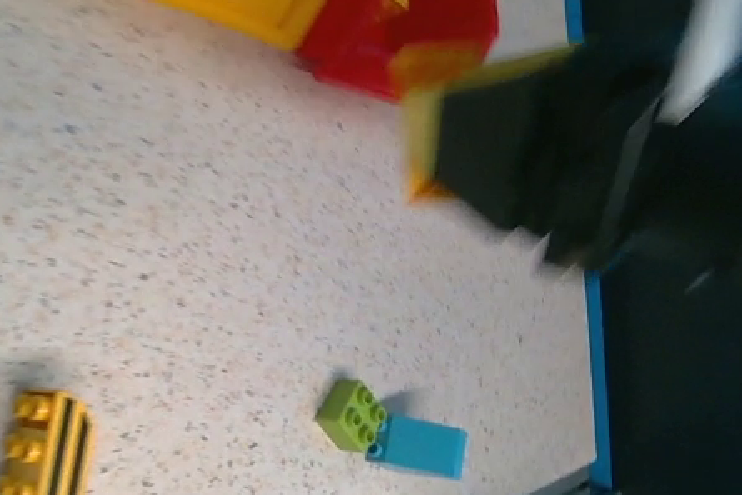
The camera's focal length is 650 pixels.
Input: Does the blue brick at (412,444) measure less than 2.6 inches in width? Reply YES or NO.
Output: YES
Input: is a 0.9 inches opening between the fingers wide enough for the green brick at (349,417)? Reply YES or NO.
Output: NO
Input: From the green brick at (349,417) to the blue brick at (412,444): what is the 3D move in camera-relative left/right, up/down and forward/back?
Output: Right 1.7 inches / down 0.9 inches / forward 1.3 inches
